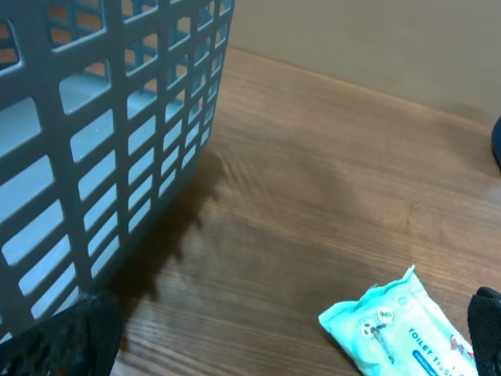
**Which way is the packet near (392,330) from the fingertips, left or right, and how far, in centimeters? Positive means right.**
6.3

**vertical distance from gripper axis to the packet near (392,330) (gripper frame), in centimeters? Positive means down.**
10.8

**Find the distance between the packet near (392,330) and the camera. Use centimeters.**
22.0

